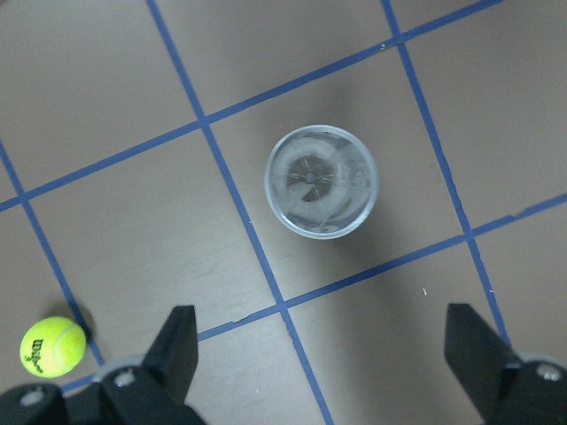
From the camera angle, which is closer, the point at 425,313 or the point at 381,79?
the point at 381,79

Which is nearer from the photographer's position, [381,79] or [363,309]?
[381,79]

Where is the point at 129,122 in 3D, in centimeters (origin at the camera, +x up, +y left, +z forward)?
(10.2, 18.5, 47.7)

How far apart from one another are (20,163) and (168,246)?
0.650 ft

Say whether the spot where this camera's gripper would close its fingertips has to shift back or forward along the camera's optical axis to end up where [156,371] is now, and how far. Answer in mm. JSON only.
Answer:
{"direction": "back", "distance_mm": 51}

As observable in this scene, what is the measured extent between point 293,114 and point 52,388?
411 mm

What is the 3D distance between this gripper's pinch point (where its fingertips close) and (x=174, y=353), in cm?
6.1

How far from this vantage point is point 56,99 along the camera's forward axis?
47.5 cm

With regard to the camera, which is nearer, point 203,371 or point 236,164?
point 236,164

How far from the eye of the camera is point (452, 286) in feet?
1.622

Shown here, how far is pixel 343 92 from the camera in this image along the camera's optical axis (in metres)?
0.470

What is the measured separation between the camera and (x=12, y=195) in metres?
0.490

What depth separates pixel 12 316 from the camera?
50.7 cm

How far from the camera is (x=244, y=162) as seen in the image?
0.481 metres

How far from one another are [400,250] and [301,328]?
0.498ft

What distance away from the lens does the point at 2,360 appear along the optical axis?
51.4cm

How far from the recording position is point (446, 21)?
1.505ft

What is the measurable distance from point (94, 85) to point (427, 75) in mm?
378

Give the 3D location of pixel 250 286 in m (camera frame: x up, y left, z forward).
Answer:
(-0.091, 0.049, 0.498)

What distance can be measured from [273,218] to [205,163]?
0.334 feet

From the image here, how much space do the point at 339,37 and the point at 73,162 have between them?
13.30 inches

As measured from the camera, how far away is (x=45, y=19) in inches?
18.31

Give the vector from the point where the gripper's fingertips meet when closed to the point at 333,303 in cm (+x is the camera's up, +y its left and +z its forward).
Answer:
(-7.3, -4.0, 34.0)

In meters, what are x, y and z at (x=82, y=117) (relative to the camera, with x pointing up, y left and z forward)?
(0.108, 0.240, 0.477)

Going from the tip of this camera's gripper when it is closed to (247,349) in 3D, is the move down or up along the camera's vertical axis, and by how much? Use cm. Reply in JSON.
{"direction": "down", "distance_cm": 13.1}
